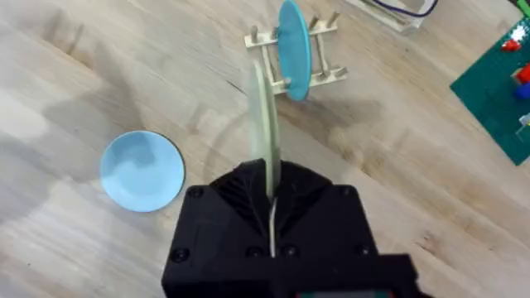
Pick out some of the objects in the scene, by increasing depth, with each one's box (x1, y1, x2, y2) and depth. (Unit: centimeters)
1. blue plate: [278, 0, 311, 101]; 34.6 cm
2. light blue plate: [100, 131, 185, 212]; 42.4 cm
3. red toy brick: [502, 39, 521, 51]; 42.4 cm
4. green building baseplate: [450, 17, 530, 166]; 43.6 cm

